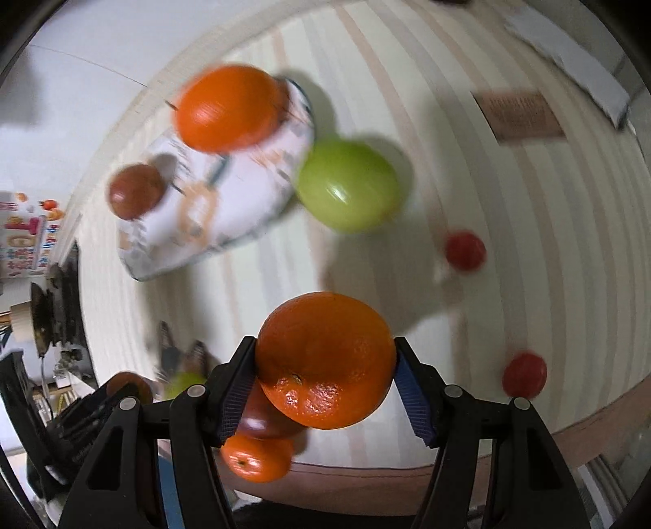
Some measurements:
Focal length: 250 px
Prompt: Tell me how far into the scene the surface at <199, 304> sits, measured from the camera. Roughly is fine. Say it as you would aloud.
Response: Twenty-two centimetres.

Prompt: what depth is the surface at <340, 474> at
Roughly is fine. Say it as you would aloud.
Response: Seventeen centimetres.

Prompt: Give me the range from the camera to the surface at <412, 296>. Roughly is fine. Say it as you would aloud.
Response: Fifteen centimetres.

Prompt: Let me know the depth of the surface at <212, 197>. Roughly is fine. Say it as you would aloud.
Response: Twenty centimetres.

